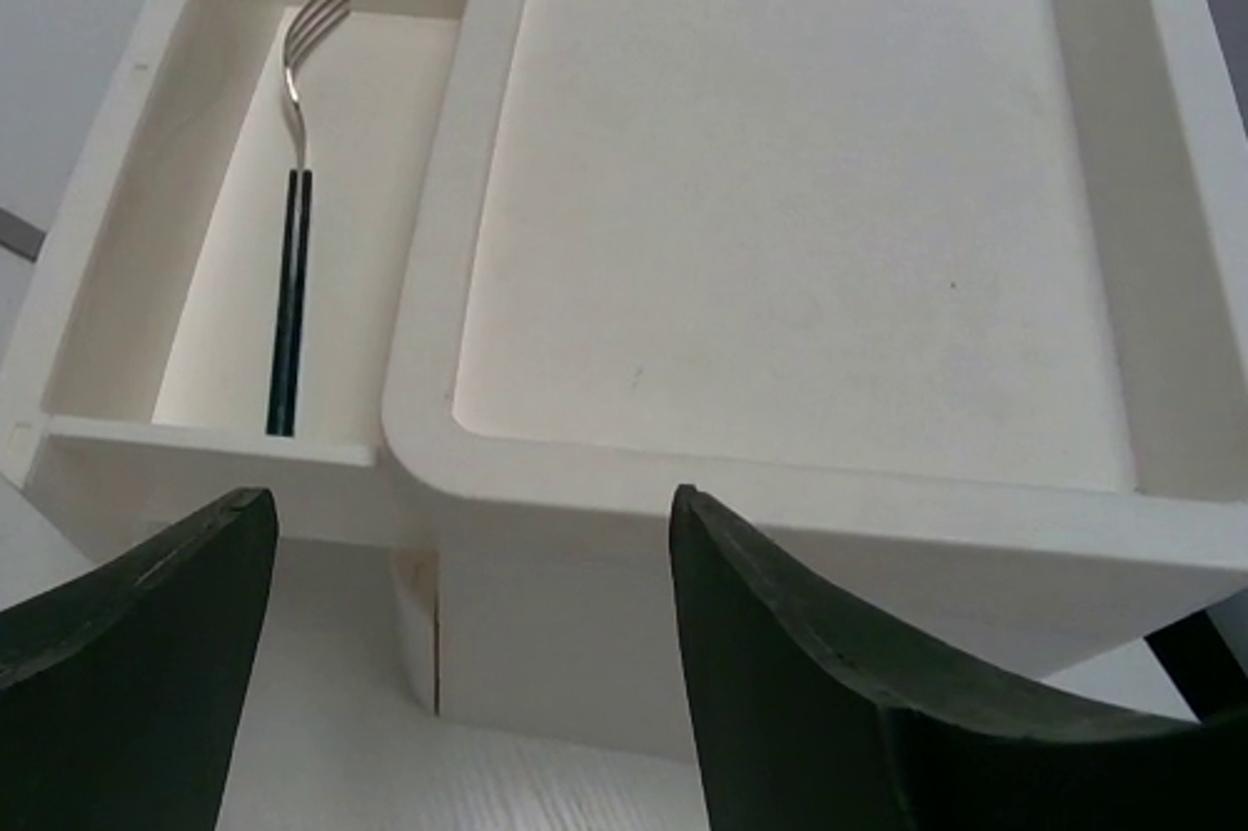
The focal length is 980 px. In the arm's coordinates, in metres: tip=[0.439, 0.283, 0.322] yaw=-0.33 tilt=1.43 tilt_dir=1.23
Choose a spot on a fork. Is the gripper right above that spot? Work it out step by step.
Fork: pixel (325, 11)
Where the gripper would land: (434, 814)
Gap right in the image: about -0.061 m
Gap up in the image: about 0.273 m
Image right, in the arm's axes = (cos(yaw), sin(yaw)) = (cos(-0.33), sin(-0.33)) = (0.946, -0.324)
Image up, in the arm's axes = (-sin(yaw), cos(yaw)) = (0.324, 0.946)
Move = gap right * image right + gap up * image up = -0.061 * (0.946, -0.324) + 0.273 * (0.324, 0.946) = (0.031, 0.278) m
New position = tip + move = (0.439, 0.283) + (0.031, 0.278) = (0.470, 0.561) m
Length of the move = sqrt(0.031^2 + 0.278^2) = 0.280 m
Lined up (within 0.02 m)? 0.280 >= 0.02, so no
